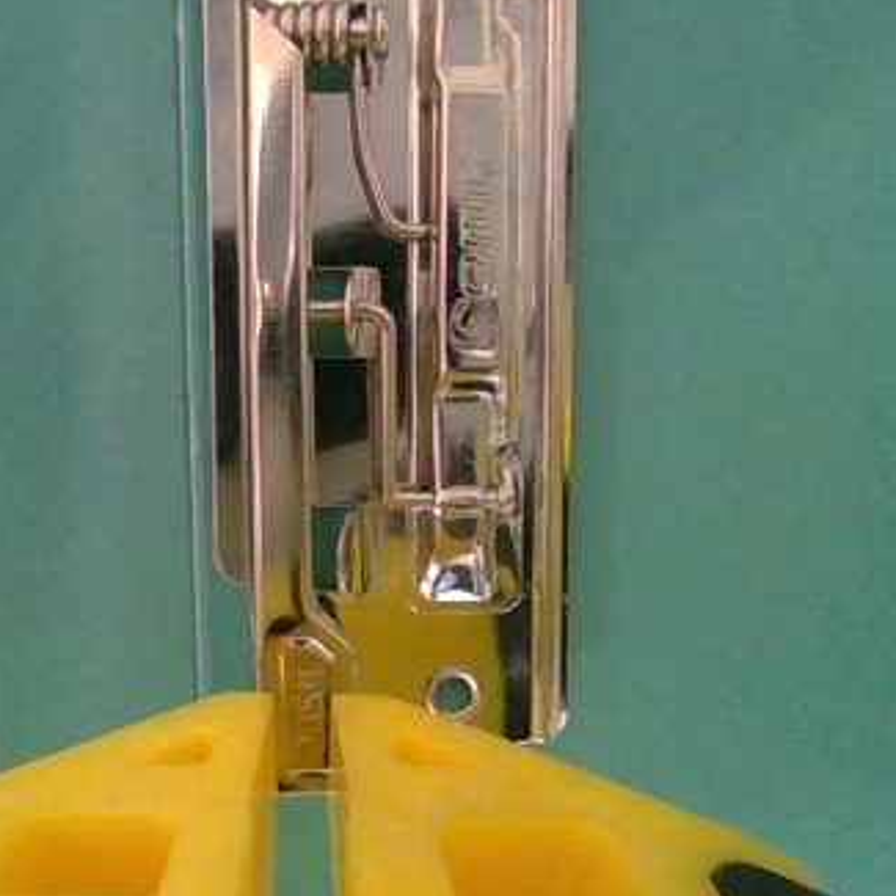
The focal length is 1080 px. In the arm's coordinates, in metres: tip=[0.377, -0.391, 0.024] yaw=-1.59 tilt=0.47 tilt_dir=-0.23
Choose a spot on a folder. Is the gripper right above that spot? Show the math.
Folder: pixel (853, 307)
Going straight down, the gripper lands at: (307, 747)
Error right in the picture ≈ 0.054 m
Error up in the picture ≈ 0.039 m
Picture right, in the arm's axes = (cos(yaw), sin(yaw)) = (cos(-1.59), sin(-1.59)) = (-0.019, -1.000)
Picture up, in the arm's axes = (-sin(yaw), cos(yaw)) = (1.000, -0.019)
Move = error right × picture right + error up × picture up = 0.054 × (-0.019, -1.000) + 0.039 × (1.000, -0.019) = (0.038, -0.055) m
Goal = tip + move = (0.377, -0.391) + (0.038, -0.055) = (0.415, -0.446) m
Distance to move = √(0.038² + (-0.055)²) = 0.067 m
Lined up (within 0.02 m)? 0.067 ≥ 0.02, so no
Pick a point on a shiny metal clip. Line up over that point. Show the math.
Shiny metal clip: pixel (398, 307)
Going straight down, the gripper lands at: (307, 747)
Error right in the picture ≈ 0.007 m
Error up in the picture ≈ 0.038 m
Picture right, in the arm's axes = (cos(yaw), sin(yaw)) = (cos(-1.59), sin(-1.59)) = (-0.019, -1.000)
Picture up, in the arm's axes = (-sin(yaw), cos(yaw)) = (1.000, -0.019)
Move = error right × picture right + error up × picture up = 0.007 × (-0.019, -1.000) + 0.038 × (1.000, -0.019) = (0.038, -0.008) m
Goal = tip + move = (0.377, -0.391) + (0.038, -0.008) = (0.415, -0.399) m
Distance to move = √(0.038² + (-0.008)²) = 0.039 m
Lined up to begin with (within 0.02 m)? 0.039 ≥ 0.02, so no
